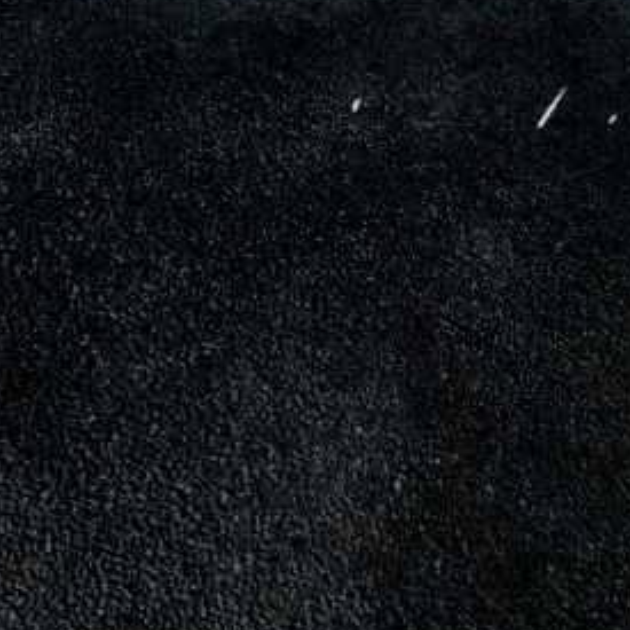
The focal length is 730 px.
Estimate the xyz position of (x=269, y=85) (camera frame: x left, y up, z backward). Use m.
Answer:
(0.29, 1.55, -4.91)

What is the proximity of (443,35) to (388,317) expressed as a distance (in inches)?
112

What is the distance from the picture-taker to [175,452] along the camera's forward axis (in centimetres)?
334

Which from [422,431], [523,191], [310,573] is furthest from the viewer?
[523,191]

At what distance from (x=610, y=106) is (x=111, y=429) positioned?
154 inches

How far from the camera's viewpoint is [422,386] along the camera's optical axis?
3.54 meters

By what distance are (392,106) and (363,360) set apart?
206cm

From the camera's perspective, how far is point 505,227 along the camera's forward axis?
4.19 m

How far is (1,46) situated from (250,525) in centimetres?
358

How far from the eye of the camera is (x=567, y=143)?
4.71 metres

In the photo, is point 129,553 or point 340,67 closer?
point 129,553

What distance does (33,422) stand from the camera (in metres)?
3.42

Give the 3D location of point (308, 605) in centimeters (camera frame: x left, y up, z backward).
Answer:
(-2, -103, -298)

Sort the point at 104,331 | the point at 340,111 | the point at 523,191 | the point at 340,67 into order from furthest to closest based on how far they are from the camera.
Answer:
the point at 340,67 > the point at 340,111 > the point at 523,191 > the point at 104,331

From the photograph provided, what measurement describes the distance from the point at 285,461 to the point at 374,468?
373 mm

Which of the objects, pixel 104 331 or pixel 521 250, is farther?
pixel 521 250

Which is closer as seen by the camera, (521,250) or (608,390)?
(608,390)

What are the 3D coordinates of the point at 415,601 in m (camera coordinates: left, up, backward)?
(-0.41, -1.05, -2.98)

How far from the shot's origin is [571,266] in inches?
158

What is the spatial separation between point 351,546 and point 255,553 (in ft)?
1.18

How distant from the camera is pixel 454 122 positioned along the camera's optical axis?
15.7ft

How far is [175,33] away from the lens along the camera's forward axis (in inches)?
206

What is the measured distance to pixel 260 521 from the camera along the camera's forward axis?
3.17m
